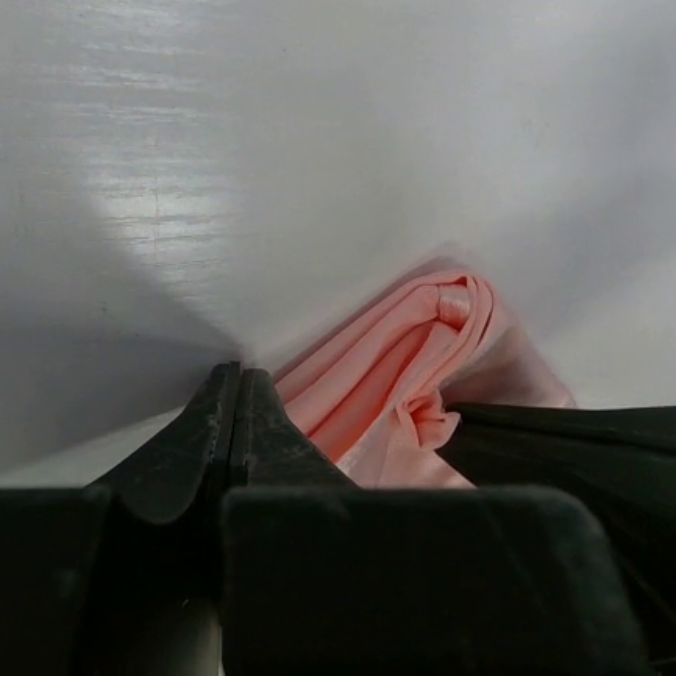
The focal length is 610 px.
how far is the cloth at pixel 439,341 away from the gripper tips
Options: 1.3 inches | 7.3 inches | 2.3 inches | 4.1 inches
2.3 inches
